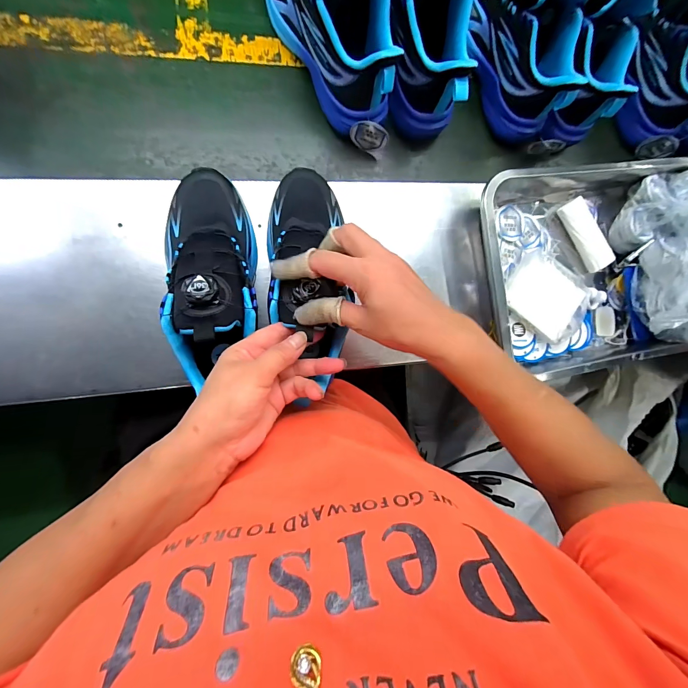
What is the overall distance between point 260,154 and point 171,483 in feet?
1.275

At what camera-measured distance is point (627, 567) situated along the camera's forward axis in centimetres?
17.9

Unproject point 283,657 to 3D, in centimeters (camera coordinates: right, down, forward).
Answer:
(-2.4, 12.1, 12.8)

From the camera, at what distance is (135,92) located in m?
0.394

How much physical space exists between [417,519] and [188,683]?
4.49 inches

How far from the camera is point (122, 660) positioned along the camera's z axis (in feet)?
0.445

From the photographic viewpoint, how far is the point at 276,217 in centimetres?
35.1

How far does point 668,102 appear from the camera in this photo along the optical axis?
481 millimetres

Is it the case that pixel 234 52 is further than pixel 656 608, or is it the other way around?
pixel 234 52

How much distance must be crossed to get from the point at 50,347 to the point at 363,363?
35.3 centimetres

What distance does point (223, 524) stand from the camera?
0.622 feet

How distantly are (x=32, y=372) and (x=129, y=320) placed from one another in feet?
0.361

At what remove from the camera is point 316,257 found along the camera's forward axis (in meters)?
0.259

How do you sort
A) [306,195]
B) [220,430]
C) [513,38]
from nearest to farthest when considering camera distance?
[220,430], [306,195], [513,38]

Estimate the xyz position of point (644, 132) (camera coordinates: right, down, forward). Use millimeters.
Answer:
(473, -333, 522)

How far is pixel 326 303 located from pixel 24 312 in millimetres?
336

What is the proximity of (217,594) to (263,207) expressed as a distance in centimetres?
38.1

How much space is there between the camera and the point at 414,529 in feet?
0.547

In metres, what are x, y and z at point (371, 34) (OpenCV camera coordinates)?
(0.032, -0.357, 0.383)

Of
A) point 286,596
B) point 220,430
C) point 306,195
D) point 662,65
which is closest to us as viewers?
point 286,596

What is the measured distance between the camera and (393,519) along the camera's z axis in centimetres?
17.3

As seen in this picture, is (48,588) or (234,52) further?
(234,52)
